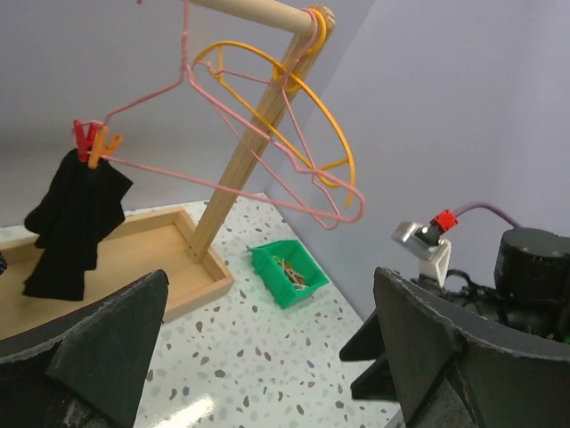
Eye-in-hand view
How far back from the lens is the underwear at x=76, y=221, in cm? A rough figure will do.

45

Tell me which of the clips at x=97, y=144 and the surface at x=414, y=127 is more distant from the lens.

surface at x=414, y=127

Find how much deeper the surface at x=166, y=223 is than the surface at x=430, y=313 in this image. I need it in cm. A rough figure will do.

74

